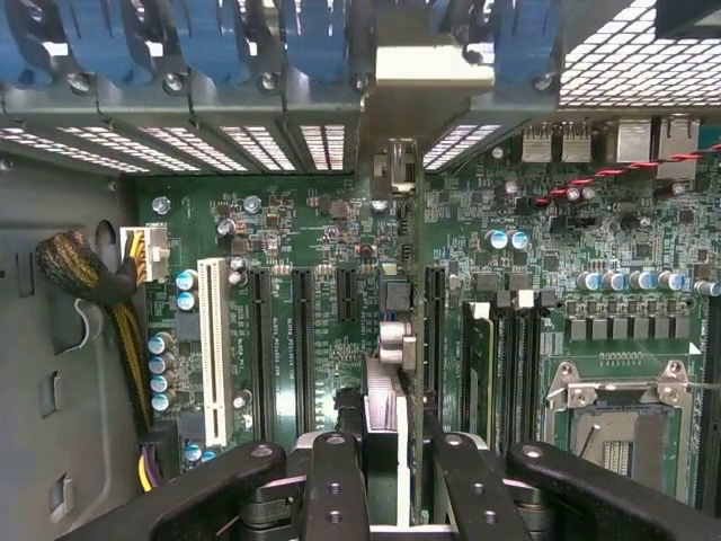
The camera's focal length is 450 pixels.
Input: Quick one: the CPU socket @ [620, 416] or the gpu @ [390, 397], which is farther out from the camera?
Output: CPU socket
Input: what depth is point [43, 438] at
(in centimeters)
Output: 15
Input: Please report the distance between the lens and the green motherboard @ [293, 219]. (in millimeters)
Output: 207
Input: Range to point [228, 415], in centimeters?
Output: 21
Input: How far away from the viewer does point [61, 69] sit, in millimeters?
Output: 93
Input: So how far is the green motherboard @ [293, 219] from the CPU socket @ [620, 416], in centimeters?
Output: 19
